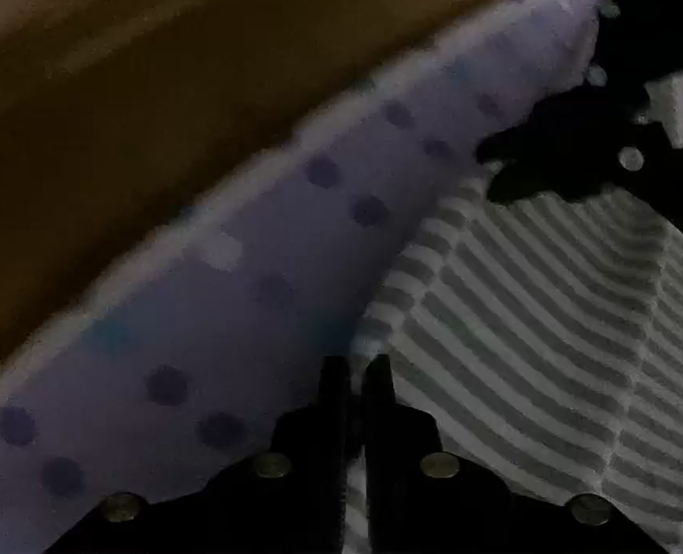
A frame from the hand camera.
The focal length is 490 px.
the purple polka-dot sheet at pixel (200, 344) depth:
13.9 cm
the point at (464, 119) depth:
19.1 cm
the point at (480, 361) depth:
14.6 cm
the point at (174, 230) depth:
15.2 cm
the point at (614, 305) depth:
16.5 cm
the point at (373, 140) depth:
17.7 cm
